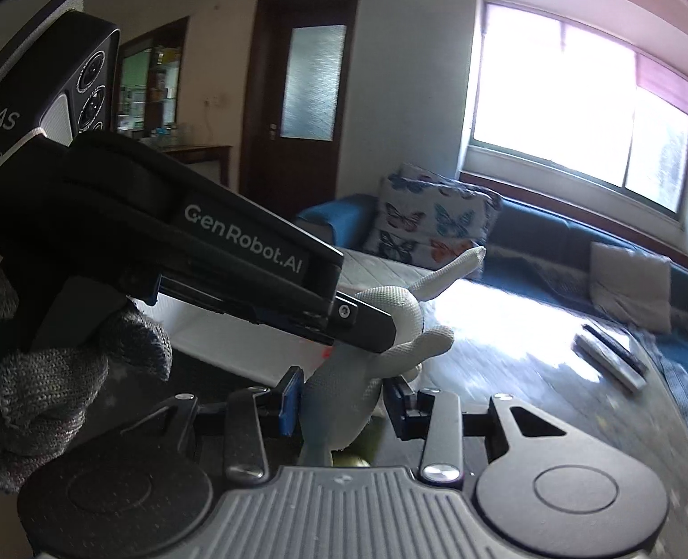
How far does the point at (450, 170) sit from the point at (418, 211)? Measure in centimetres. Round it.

~48 cm

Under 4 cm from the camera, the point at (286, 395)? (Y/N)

N.

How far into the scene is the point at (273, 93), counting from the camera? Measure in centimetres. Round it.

It's 235 cm away.

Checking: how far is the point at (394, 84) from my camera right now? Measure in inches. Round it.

72 in or so.

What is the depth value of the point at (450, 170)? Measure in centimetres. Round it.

190 cm or so.

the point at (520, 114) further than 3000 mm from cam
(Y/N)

N.

